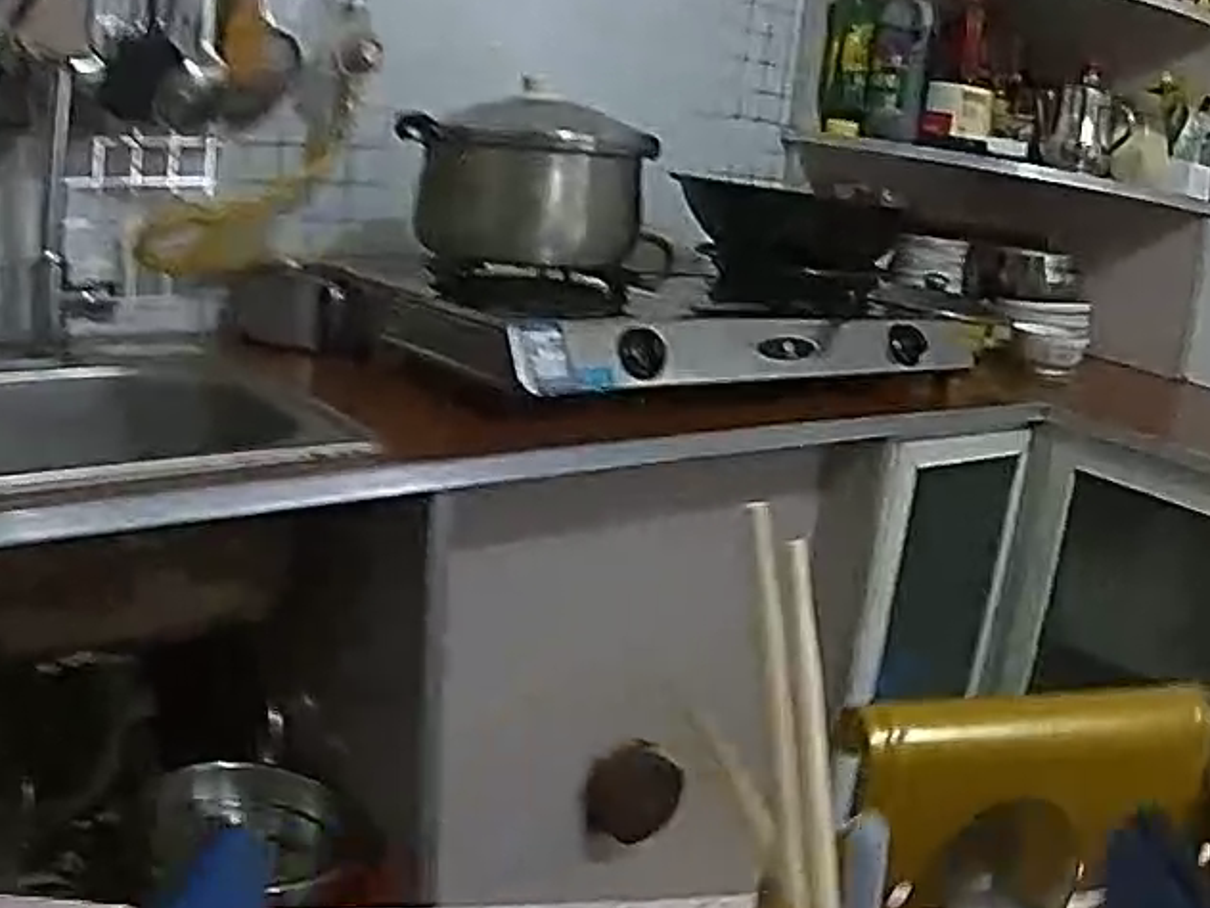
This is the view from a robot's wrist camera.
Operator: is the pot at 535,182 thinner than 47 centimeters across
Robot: Yes.
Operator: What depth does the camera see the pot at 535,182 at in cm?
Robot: 114.6 centimeters.
